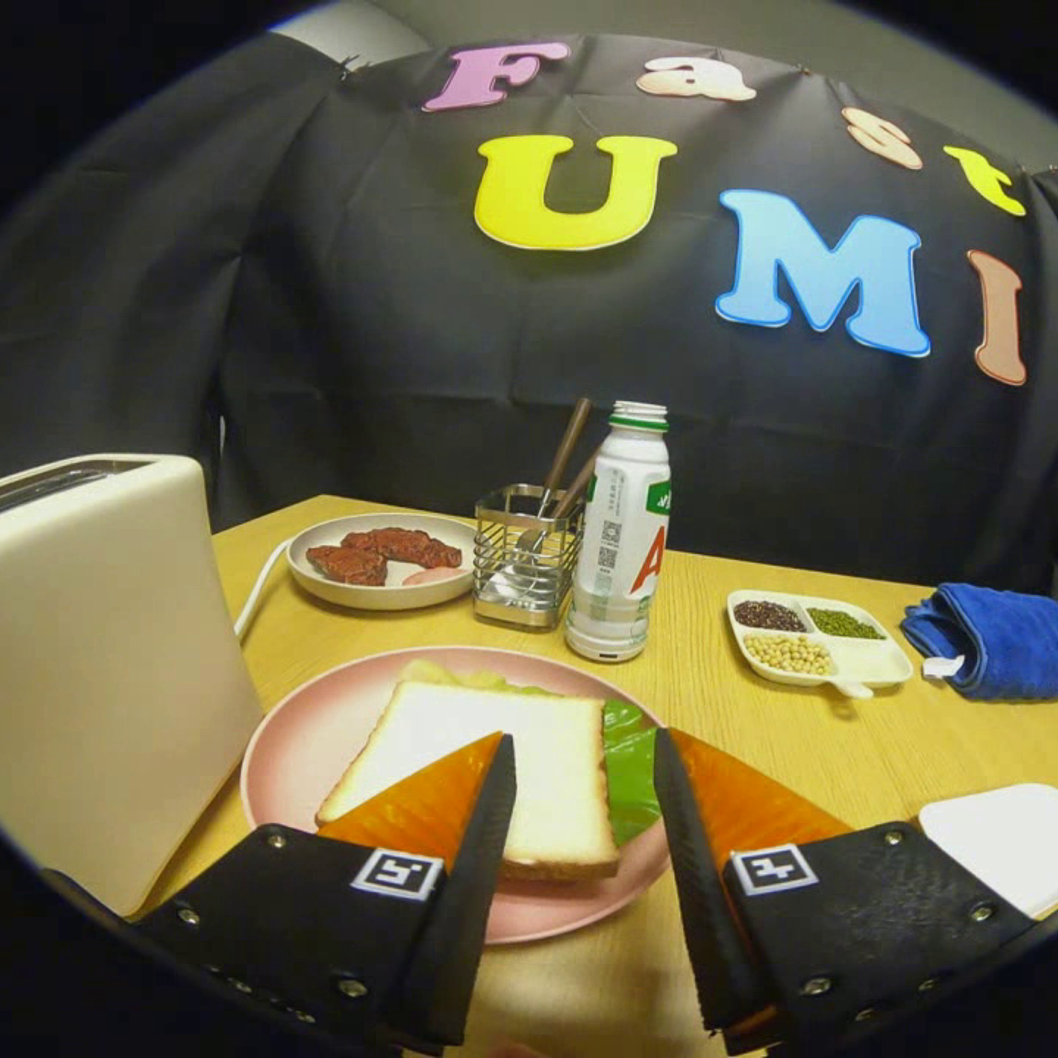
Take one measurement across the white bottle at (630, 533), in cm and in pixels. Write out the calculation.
Physical size ≈ 5.8 cm
Endpoints: (584, 525), (666, 540)
Size in pixels = sqrt((666 - 584)^2 + (540 - 525)^2) = 83 px
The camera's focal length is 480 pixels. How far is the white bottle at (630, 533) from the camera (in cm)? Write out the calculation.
Depth = focal length * physical size / size in pixels = 480 * 5.8 / 83 = 33.5 cm
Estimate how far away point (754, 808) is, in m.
0.093
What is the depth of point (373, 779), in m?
0.146
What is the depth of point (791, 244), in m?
0.542
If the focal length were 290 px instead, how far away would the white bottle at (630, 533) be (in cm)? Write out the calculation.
Depth = focal length * physical size / size in pixels = 290 * 5.8 / 83 = 20.3 cm
